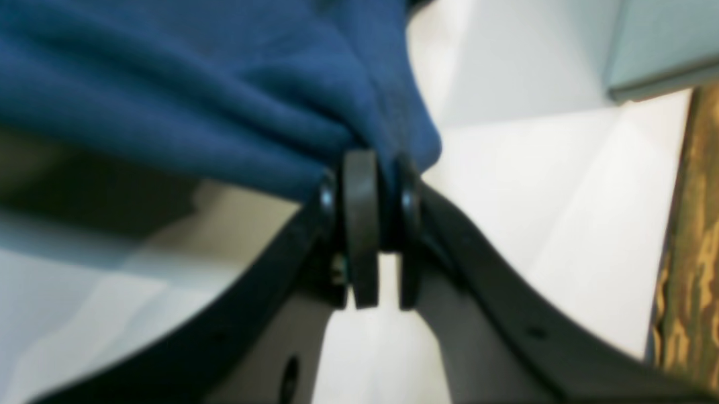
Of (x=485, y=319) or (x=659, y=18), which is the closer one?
(x=485, y=319)

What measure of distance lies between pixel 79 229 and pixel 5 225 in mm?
25

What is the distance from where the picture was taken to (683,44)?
0.229 meters

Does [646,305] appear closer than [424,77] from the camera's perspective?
No

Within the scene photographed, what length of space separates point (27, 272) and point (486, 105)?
25.0 cm

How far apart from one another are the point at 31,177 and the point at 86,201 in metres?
0.022

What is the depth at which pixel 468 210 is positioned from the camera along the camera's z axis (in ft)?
0.751

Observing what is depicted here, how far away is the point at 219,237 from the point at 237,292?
0.123m

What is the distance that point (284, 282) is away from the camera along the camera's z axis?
0.226 ft

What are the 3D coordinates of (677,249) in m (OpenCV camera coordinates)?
(0.271, 0.041, 0.294)

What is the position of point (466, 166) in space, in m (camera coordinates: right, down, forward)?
(0.068, -0.022, 0.229)

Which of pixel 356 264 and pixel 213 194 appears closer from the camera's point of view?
pixel 356 264

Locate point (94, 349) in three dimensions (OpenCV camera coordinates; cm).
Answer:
(-11.4, 6.4, 16.5)

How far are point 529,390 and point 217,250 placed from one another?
0.525 ft

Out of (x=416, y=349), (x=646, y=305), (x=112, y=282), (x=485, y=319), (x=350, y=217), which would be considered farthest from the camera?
(x=646, y=305)

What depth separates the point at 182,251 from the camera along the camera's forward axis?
177 millimetres

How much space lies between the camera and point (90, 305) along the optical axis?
165mm

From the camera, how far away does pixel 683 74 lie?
9.03 inches

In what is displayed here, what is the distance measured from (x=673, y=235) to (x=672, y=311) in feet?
0.208

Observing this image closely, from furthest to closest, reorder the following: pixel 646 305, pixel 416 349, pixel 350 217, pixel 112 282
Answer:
pixel 646 305 → pixel 416 349 → pixel 112 282 → pixel 350 217

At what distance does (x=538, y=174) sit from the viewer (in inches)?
9.77

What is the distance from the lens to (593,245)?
10.36 inches

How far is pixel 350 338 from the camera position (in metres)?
0.202
